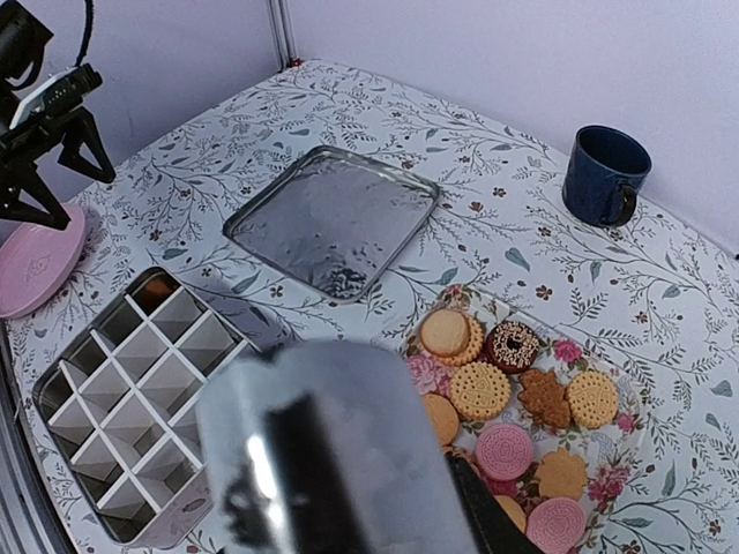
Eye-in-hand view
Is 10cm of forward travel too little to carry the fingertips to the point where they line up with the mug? Yep
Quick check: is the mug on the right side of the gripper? Yep
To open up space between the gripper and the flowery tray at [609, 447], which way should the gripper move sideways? Left
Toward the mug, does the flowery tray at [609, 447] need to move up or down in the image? Up
